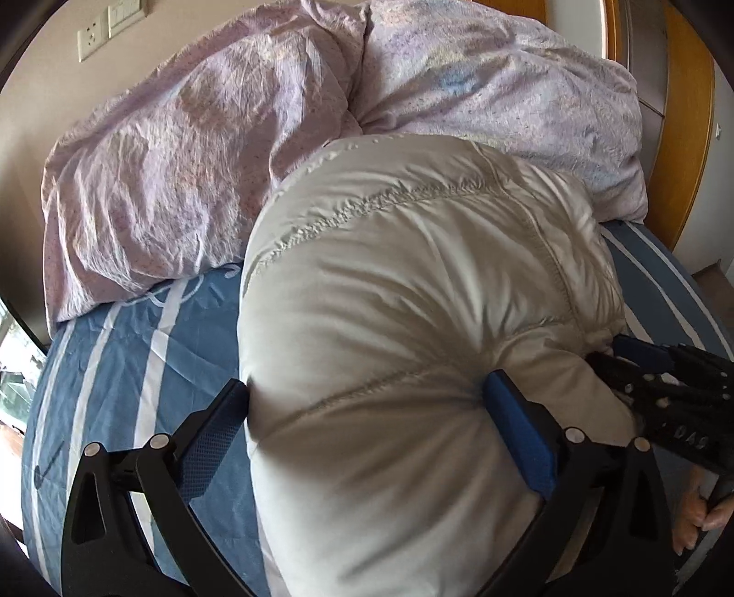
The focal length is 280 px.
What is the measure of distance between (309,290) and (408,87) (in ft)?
0.99

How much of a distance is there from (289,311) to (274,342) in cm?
1.4

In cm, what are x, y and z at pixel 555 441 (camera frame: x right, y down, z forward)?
(5.6, 4.2, 6.1)

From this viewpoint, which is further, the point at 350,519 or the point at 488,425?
the point at 488,425

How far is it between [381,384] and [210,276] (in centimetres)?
30.2

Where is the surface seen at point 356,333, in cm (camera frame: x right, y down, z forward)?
(-0.3, 1.3, 10.2)

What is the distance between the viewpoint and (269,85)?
23.1cm

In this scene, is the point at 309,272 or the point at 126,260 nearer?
the point at 309,272

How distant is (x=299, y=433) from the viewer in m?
0.09

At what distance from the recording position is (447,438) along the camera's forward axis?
0.288ft

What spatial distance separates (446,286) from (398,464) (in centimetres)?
7.2

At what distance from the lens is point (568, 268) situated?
137mm

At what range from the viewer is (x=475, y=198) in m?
0.14

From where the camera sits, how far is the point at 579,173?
0.932 feet

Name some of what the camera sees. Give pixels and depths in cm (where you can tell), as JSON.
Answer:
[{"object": "lilac duvet", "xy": [184, 161], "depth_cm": 23.1}, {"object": "blue striped bed sheet", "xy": [119, 368]}]

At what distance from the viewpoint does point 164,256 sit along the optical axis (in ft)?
0.91

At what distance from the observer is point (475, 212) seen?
13.2cm

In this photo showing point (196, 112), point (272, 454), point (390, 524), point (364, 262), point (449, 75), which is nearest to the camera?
point (390, 524)
